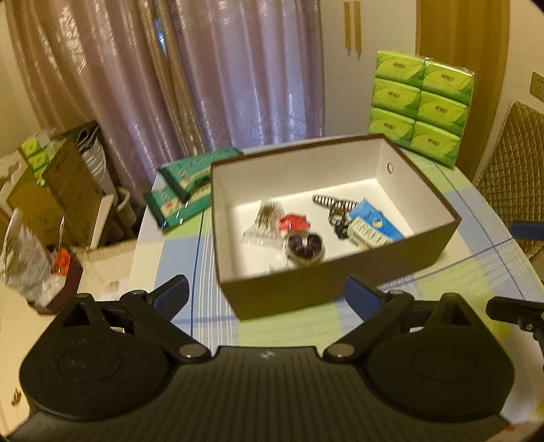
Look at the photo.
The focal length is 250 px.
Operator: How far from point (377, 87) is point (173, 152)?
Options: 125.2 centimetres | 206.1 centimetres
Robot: 125.2 centimetres
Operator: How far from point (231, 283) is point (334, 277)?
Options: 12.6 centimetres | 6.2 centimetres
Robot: 12.6 centimetres
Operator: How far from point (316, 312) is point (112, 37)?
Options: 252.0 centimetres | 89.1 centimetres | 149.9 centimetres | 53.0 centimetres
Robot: 149.9 centimetres
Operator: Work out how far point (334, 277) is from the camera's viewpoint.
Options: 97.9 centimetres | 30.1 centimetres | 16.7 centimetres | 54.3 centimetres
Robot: 30.1 centimetres
